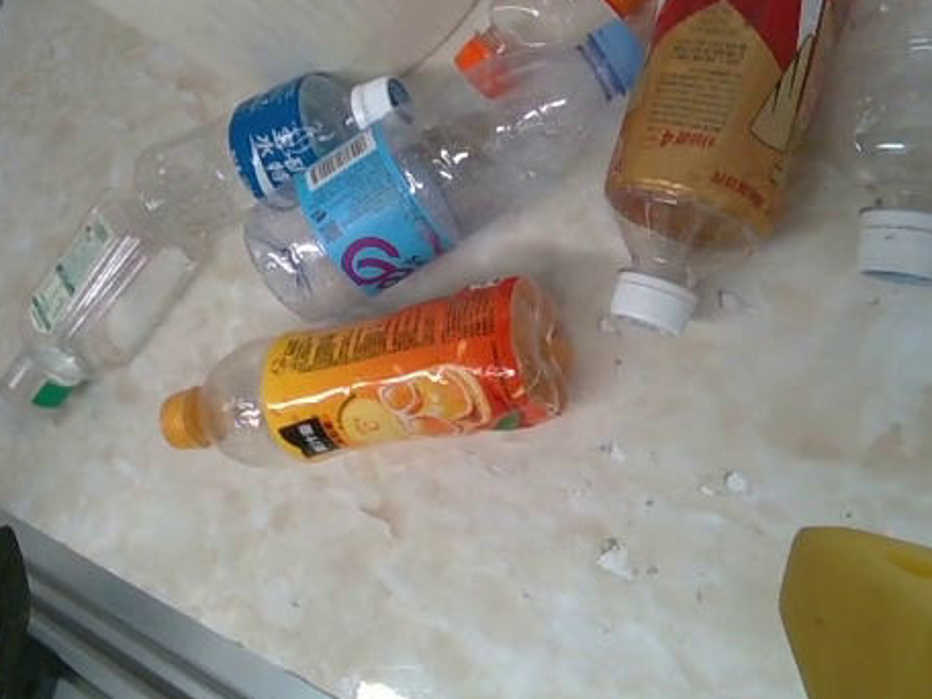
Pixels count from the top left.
### Would the orange juice bottle at (469, 362) make it through a 10cm-wide passage? Write 1 for yes and 0 for no.
1

### How much distance separates the camera from the orange juice bottle at (469, 362) in cm?
around 31.3cm

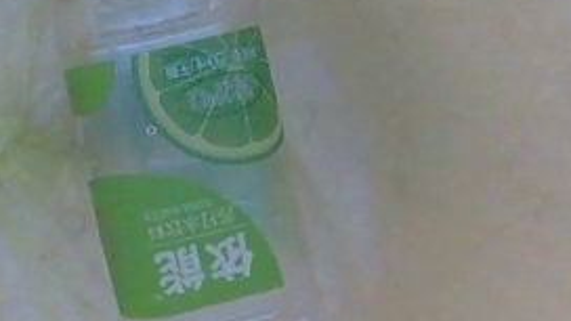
### Would the green label at (187, 250) make it through a 3cm-wide passage? Write 1 for yes and 0 for no.
0

### How much distance separates the camera from the white bottle in cm?
around 21.8cm

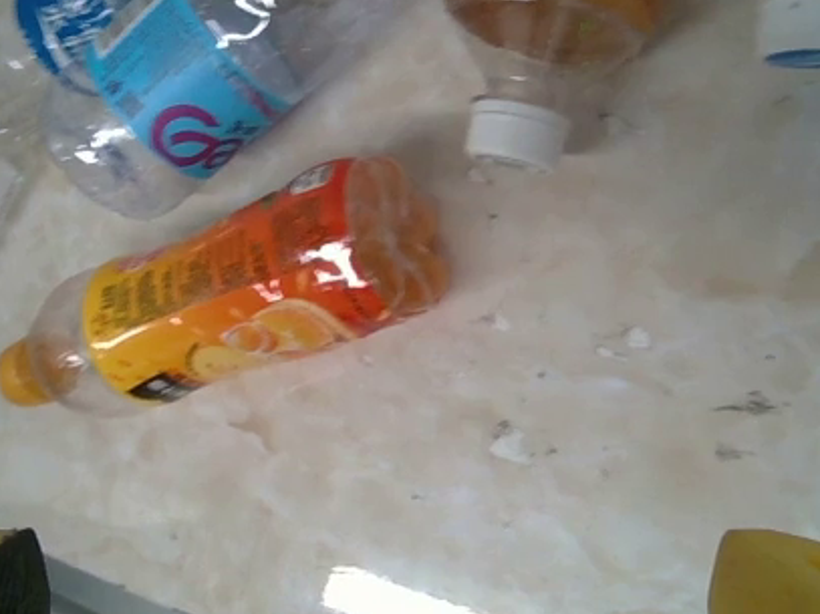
### How much distance separates the camera from the orange juice bottle at (335, 256) in cm?
around 24.5cm

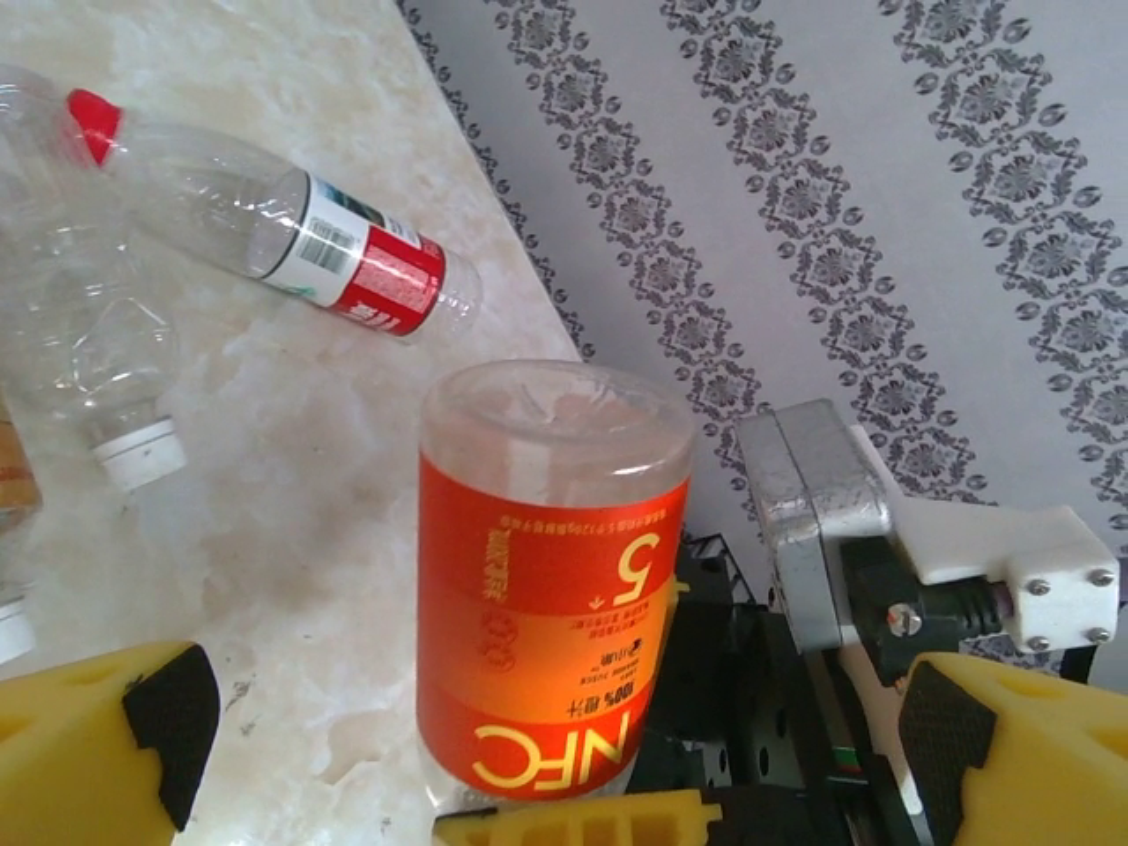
### How much distance separates the camera from the orange-label bottle at (541, 600) in cm?
around 12.9cm

